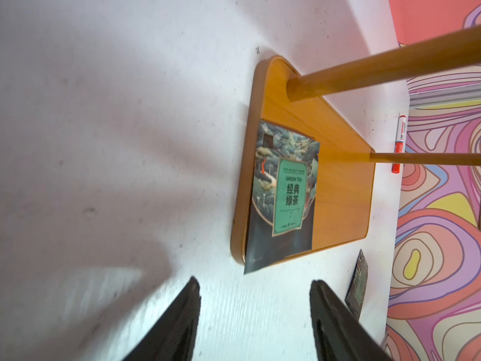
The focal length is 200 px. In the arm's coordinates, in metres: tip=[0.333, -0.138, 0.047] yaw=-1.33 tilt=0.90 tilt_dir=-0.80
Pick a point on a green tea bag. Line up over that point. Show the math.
Green tea bag: pixel (283, 199)
Spot straight below the gripper: (210, 266)
Offset right in the picture ≈ 0.050 m
Offset up in the picture ≈ 0.033 m
Picture right, in the arm's axes = (cos(yaw), sin(yaw)) = (cos(-1.33), sin(-1.33)) = (0.238, -0.971)
Picture up, in the arm's axes = (-sin(yaw), cos(yaw)) = (0.971, 0.238)
Move = offset right · picture right + offset up · picture up = 0.050 · (0.238, -0.971) + 0.033 · (0.971, 0.238) = (0.044, -0.041) m
New position = tip + move = (0.333, -0.138) + (0.044, -0.041) = (0.377, -0.179) m
Distance to move = √(0.044² + (-0.041)²) = 0.060 m
Lined up before the move (within 0.02 m)? 0.060 ≥ 0.02, so no
